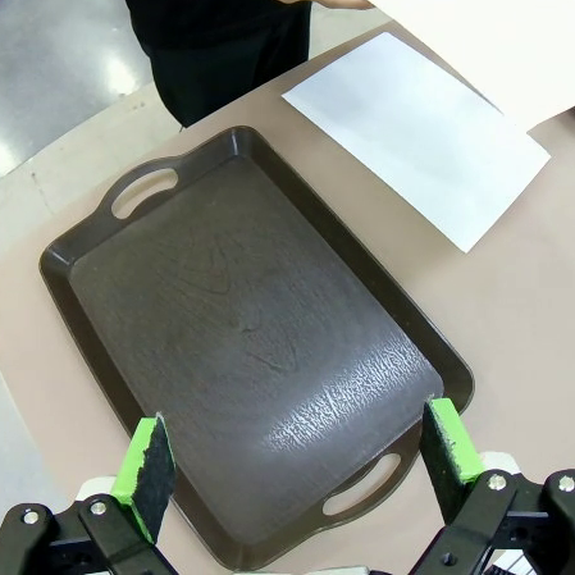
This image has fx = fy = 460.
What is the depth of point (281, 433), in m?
0.41
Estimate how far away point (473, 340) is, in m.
0.44
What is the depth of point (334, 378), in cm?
42.9
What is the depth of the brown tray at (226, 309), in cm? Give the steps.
True size ≈ 25.8 cm
Edges: (162, 413), (363, 246)
Size in the image = √((363 − 162)² + (413 − 246)²) = 261 px
Depth = focal length × true size / size in the image = 460 × 25.8 / 261 = 45.5 cm
